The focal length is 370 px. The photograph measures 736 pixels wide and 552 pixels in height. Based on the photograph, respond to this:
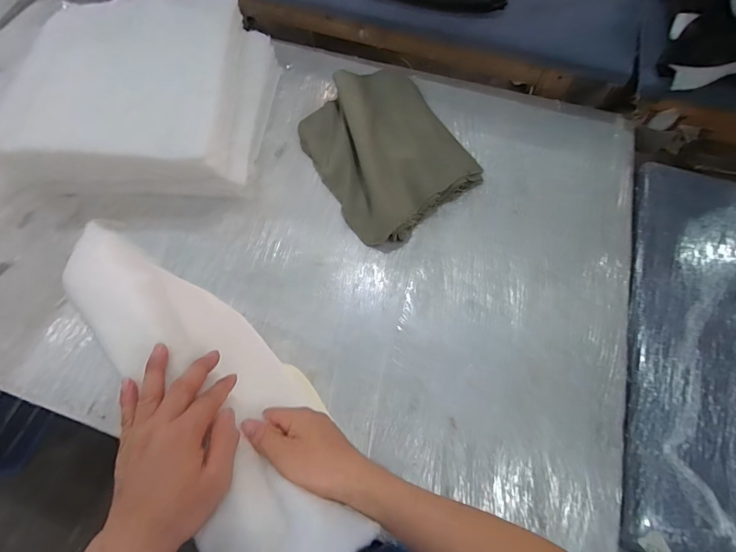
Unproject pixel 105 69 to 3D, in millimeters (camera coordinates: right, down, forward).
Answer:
(-600, -472, 855)

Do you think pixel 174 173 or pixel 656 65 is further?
pixel 656 65

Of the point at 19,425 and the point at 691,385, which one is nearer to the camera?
the point at 691,385

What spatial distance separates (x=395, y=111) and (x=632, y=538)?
3.483 feet

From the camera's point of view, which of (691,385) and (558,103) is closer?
(691,385)

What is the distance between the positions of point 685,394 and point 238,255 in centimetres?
98.1

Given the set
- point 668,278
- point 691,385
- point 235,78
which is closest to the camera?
point 691,385

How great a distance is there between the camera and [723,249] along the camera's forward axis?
0.87m

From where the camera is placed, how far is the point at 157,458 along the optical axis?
1.032 feet

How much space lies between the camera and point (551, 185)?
97.5 cm

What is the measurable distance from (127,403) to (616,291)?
3.031 feet

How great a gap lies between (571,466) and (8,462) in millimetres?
1635

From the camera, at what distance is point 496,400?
0.74m

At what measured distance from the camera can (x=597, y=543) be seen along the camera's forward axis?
0.64 m

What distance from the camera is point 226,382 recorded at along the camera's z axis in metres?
0.40

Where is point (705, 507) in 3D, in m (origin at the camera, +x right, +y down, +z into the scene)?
(0.582, 0.400, 0.647)

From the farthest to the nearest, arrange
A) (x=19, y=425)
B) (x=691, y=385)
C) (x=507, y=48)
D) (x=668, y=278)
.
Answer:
(x=19, y=425) → (x=507, y=48) → (x=668, y=278) → (x=691, y=385)

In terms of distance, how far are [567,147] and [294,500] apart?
1082mm

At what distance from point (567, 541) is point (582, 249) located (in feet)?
1.94

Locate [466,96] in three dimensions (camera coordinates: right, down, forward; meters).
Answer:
(0.290, -0.527, 1.098)

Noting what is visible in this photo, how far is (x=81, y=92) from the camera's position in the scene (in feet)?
2.77

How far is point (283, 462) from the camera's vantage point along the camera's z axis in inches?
14.65

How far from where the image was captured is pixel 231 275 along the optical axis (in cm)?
86.4
